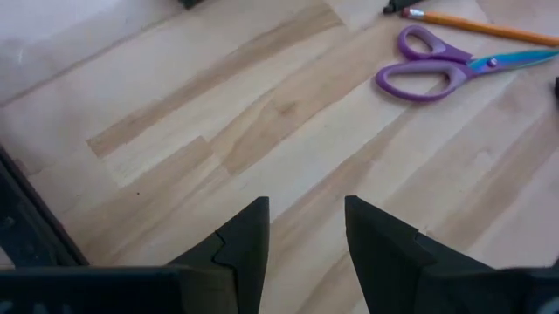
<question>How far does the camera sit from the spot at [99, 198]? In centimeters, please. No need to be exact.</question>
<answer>20</answer>
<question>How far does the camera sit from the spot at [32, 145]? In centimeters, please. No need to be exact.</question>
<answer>20</answer>
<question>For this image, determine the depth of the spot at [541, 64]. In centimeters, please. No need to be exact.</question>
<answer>29</answer>
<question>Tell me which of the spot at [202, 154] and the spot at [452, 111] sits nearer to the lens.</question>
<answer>spot at [202, 154]</answer>
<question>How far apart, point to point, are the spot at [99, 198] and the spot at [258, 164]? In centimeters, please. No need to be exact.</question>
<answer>12</answer>
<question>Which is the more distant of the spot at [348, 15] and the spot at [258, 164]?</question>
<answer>spot at [348, 15]</answer>
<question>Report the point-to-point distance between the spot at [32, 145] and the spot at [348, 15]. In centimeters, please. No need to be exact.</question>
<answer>28</answer>
